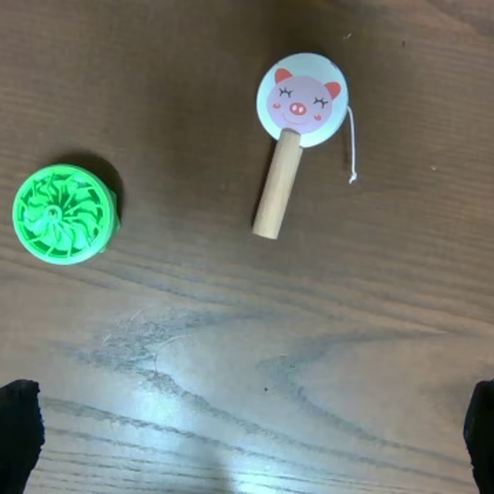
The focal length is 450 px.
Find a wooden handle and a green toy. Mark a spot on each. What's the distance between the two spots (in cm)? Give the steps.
Wooden handle: pixel (288, 151), depth ≈ 24.0 cm
Green toy: pixel (66, 221), depth ≈ 22.9 cm
Offset in the image plane ≈ 12.1 cm
Depth offset = 24.0 - 22.9 = 1.1 cm
Straight-line distance = √(offset in the image plane² + depth offset²) = √(12.1² + 1.1²) = 12.1 cm
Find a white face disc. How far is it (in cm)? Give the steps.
Position in the image: (303, 88)
Edge pixels: (302, 54), (302, 146)
Span in pixels = 146 - 54 = 92 px
Physical span ≈ 4.9 cm
Distance = focal length × physical span / span in pixels = 450 × 4.9 / 92 = 24.0 cm
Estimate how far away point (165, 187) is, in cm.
25.6
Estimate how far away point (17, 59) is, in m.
0.247
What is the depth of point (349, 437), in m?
0.270
